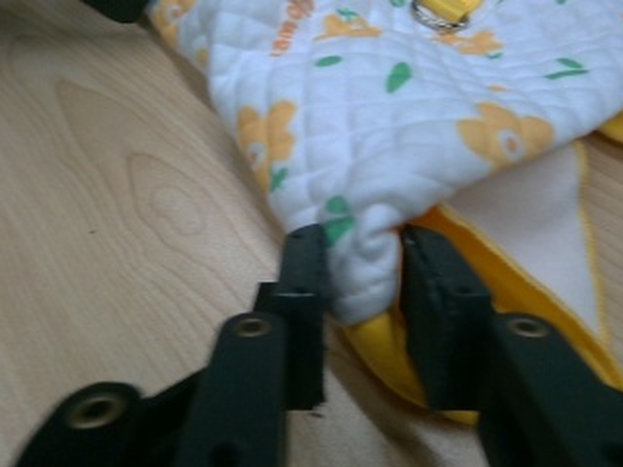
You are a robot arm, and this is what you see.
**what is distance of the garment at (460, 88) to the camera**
roughly 10.8 cm

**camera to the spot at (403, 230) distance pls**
roughly 9.4 cm

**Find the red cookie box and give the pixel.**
I don't see the red cookie box anywhere in the frame.

